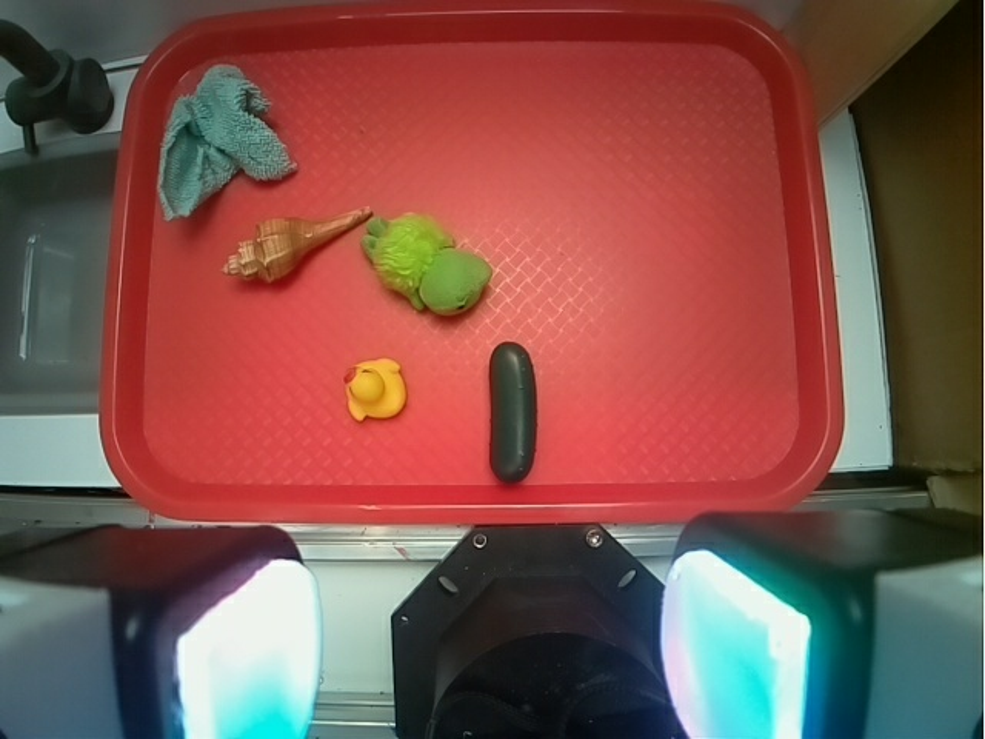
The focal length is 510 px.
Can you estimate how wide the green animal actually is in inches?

About 1.5 inches

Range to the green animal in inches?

About 10.2 inches

